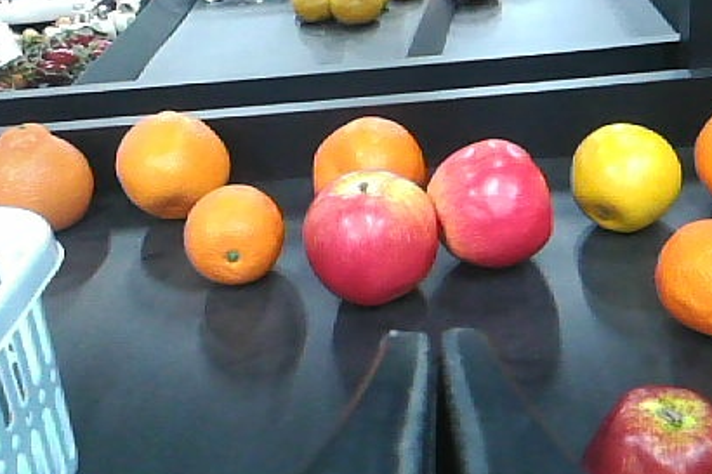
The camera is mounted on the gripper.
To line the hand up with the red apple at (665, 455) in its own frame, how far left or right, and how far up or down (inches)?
3.9 to the right, 6.5 down
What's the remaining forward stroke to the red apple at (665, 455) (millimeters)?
194
